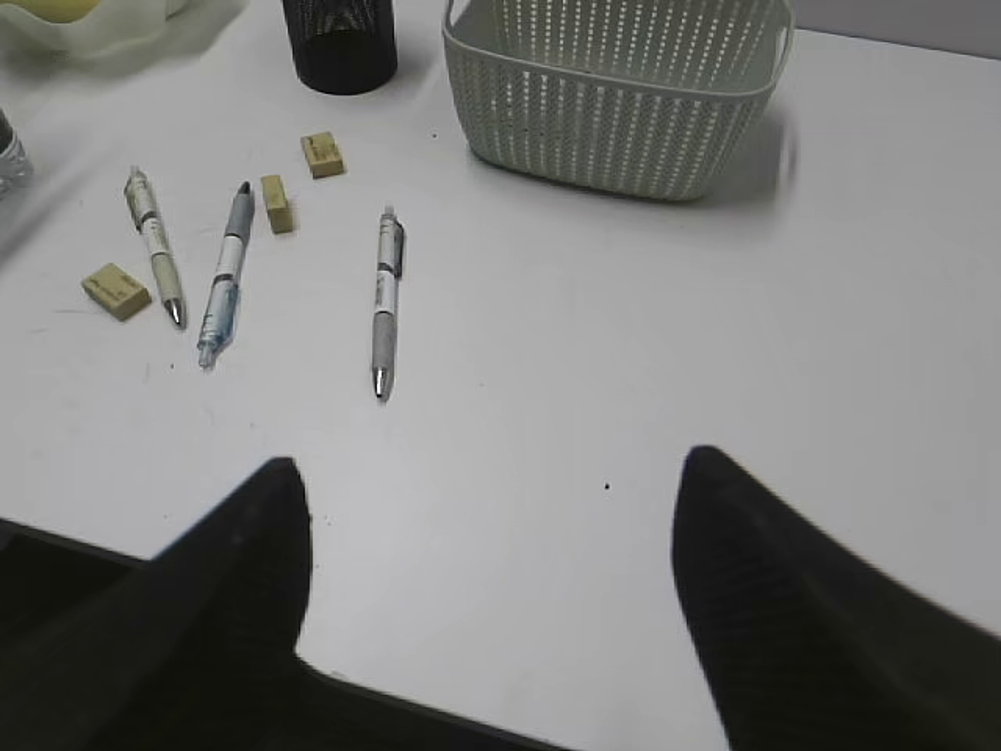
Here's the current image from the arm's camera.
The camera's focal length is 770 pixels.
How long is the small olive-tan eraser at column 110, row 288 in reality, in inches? About 1.3 inches.
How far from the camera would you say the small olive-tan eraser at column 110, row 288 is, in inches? About 17.0 inches.
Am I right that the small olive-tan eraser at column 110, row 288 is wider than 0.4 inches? Yes.
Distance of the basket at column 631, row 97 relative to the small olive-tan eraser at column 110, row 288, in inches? About 12.2 inches.
